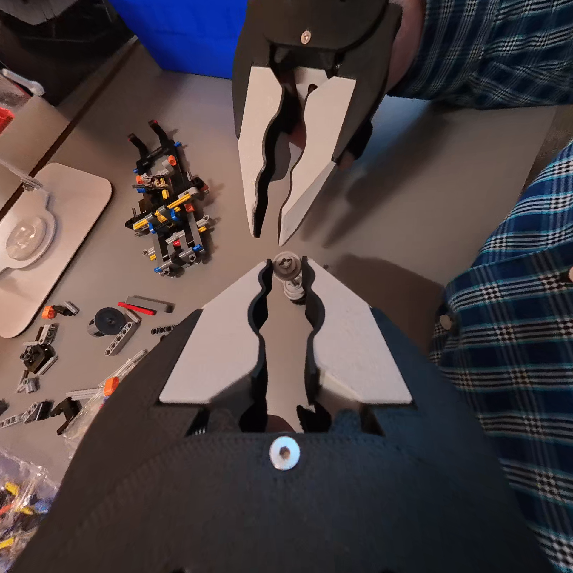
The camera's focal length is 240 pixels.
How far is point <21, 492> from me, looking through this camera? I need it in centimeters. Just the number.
21.7
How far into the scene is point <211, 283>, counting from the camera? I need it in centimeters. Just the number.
24.1
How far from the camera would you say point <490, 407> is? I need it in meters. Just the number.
0.115
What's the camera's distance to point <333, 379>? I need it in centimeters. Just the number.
6.8
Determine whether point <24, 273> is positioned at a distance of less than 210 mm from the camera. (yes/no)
no
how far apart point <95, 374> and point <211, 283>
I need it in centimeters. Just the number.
15.0
